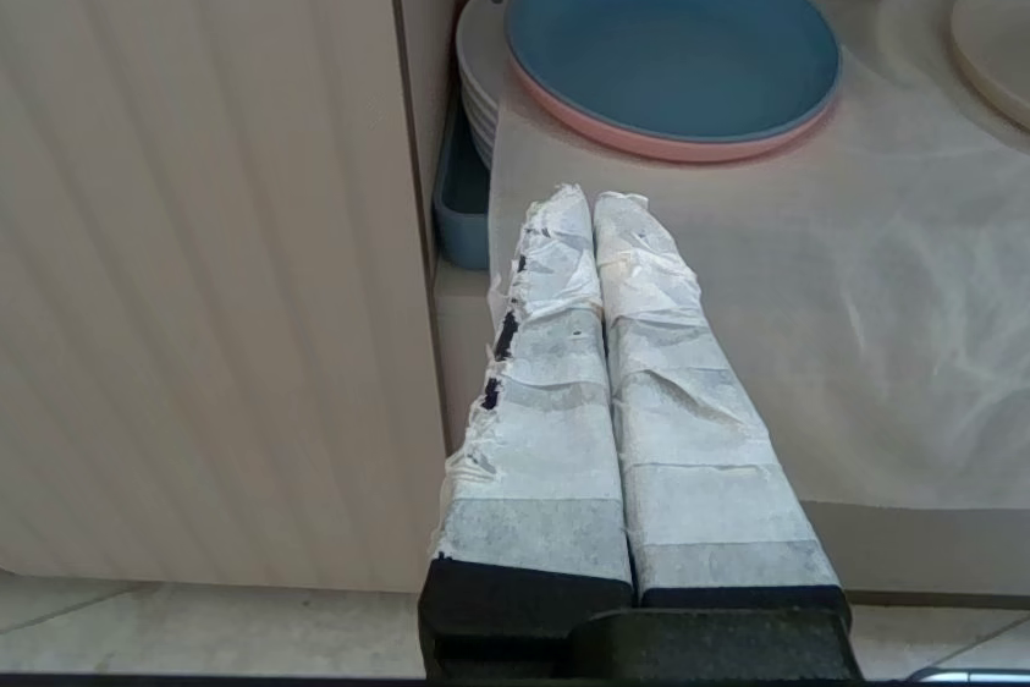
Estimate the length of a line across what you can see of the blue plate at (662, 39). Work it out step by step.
Real size ≈ 18.9 cm
Opposite edges: (508, 6), (838, 77)
Size in pixels = √((838 - 508)² + (77 - 6)²) = 338 px
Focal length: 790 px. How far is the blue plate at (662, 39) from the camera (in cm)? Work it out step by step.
Distance from the camera = focal length × real size / size in pixels = 790 × 18.9 / 338 = 44.2 cm
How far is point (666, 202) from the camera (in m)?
0.398
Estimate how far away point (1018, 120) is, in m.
0.434
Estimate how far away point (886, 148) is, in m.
0.423
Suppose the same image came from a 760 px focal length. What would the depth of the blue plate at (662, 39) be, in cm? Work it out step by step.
Distance from the camera = focal length × real size / size in pixels = 760 × 18.9 / 338 = 42.5 cm
